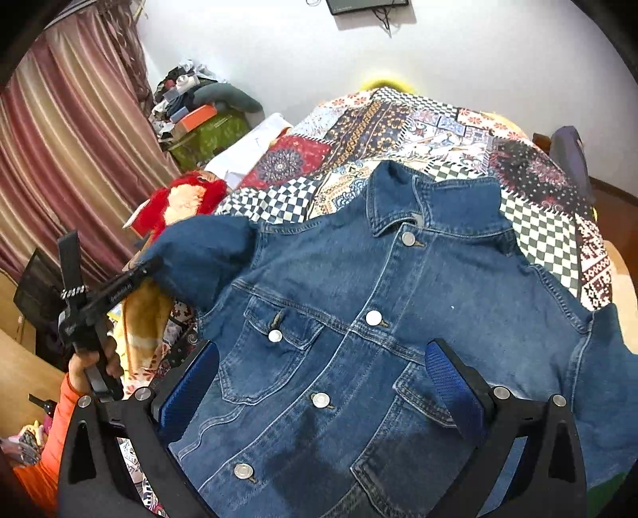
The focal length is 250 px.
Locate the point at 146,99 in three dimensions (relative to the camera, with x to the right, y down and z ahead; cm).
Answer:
(-144.6, -140.0, 124.9)

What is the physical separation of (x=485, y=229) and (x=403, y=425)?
0.757 ft

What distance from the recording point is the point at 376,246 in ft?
0.969

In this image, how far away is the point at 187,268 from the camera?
348 mm

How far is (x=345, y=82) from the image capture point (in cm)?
114.6

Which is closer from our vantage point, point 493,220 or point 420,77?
point 493,220

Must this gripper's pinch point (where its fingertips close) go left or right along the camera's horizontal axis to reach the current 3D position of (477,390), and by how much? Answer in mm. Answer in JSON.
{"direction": "right", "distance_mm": 55}

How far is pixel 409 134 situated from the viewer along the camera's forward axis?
0.478 metres

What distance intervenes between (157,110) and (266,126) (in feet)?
4.093

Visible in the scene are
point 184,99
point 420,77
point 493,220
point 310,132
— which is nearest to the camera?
point 493,220

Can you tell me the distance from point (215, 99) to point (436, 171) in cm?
154.5

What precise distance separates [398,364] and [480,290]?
0.122 metres

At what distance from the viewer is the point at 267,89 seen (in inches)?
51.90

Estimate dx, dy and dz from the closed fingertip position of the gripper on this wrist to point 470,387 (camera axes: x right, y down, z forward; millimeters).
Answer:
(54, 7, -59)

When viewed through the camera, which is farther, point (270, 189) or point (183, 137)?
point (183, 137)

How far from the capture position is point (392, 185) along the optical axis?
0.300 meters

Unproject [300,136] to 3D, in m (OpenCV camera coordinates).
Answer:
(-0.056, -0.352, 0.582)

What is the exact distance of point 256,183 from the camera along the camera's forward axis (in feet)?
1.827

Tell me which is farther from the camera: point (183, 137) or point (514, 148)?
point (183, 137)

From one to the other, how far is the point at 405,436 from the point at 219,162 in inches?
37.76

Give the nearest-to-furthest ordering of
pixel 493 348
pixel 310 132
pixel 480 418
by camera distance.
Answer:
pixel 480 418 < pixel 493 348 < pixel 310 132

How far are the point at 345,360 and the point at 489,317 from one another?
16.2 centimetres

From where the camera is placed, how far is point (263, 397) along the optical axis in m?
0.237

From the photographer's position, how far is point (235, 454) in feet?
0.552

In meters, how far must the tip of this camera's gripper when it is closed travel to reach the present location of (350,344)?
0.129

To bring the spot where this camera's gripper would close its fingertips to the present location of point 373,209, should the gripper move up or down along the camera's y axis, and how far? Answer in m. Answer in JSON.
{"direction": "up", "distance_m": 0.112}

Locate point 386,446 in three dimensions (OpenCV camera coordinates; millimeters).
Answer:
(57, 155, 167)
